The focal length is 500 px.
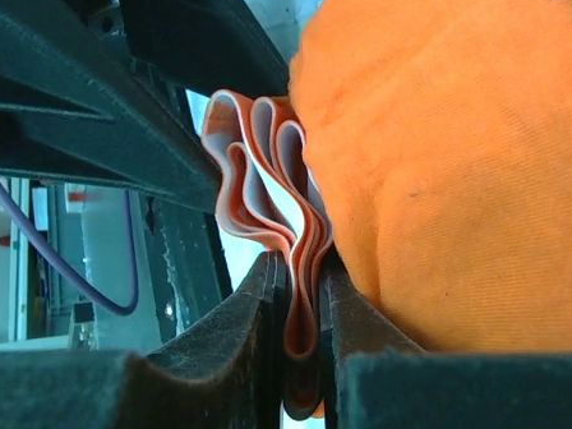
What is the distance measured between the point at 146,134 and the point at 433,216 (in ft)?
0.251

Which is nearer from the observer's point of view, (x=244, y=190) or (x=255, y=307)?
(x=255, y=307)

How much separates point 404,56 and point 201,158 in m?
0.061

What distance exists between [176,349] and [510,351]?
0.176 feet

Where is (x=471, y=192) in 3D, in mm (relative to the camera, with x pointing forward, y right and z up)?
(85, 32, 4)

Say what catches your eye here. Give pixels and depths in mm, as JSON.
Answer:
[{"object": "underwear", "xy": [527, 144], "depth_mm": 75}]

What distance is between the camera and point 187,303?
31.7cm

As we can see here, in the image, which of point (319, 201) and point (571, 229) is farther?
point (319, 201)

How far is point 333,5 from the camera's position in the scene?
0.358 ft

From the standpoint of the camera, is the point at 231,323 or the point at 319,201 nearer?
the point at 231,323

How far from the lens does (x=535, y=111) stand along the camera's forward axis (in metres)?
0.074

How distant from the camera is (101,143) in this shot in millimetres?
141

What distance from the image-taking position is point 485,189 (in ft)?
0.270

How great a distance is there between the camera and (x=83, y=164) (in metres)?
0.150

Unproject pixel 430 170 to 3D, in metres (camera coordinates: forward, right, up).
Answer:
(0.092, 0.027, 0.008)

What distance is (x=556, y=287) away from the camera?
0.073m

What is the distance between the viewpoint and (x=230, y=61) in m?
0.168

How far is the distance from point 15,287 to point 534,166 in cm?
235.9
